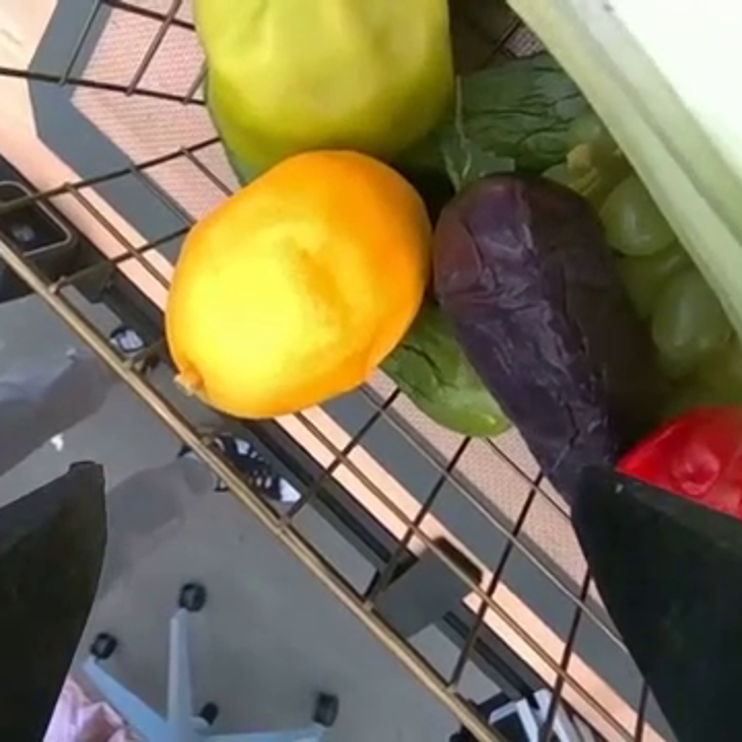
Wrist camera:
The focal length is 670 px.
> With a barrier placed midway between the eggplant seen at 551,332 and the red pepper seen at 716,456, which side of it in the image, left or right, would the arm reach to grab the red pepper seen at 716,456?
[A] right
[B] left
A
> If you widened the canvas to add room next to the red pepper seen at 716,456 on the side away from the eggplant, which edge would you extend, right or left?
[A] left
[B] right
B
